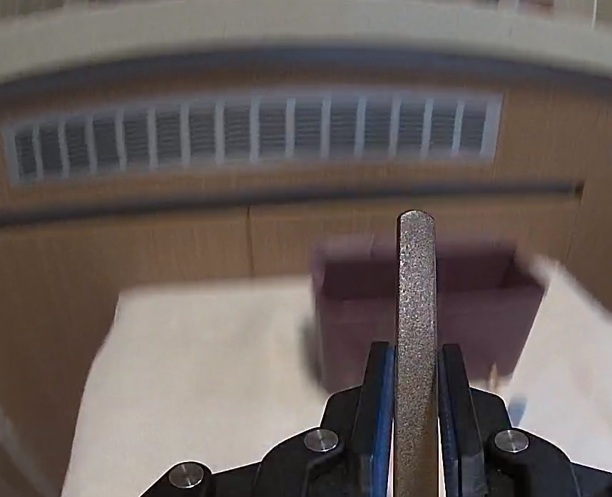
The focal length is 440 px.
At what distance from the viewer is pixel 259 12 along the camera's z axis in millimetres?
374

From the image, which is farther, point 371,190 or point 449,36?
point 371,190

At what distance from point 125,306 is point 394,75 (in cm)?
40.4

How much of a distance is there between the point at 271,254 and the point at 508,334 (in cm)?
28.9

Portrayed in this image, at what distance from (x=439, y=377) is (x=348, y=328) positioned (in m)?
0.217

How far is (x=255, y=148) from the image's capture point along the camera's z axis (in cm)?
46.1

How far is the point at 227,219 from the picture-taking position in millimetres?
499

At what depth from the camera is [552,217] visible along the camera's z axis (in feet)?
1.735

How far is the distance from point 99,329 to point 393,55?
502 millimetres

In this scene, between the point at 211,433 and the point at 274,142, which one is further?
the point at 274,142

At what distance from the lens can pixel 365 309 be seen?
0.308m

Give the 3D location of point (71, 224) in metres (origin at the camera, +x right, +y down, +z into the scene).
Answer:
(-0.293, -0.027, 0.487)

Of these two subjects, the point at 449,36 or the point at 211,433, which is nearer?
the point at 211,433

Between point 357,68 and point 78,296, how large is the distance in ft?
1.457

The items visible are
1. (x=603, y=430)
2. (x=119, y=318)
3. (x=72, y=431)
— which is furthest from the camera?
(x=72, y=431)

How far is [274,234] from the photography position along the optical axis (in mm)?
511

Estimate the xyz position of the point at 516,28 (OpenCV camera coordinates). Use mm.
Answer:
(213, -240, 388)

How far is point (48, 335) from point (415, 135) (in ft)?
1.849

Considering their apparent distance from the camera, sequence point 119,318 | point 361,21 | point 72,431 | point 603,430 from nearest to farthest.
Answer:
point 603,430, point 361,21, point 119,318, point 72,431

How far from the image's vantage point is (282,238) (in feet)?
1.684

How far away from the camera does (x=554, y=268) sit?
52.4 cm

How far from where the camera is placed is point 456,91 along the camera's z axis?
444 mm

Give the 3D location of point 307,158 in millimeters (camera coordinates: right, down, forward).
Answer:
(0, -97, 470)
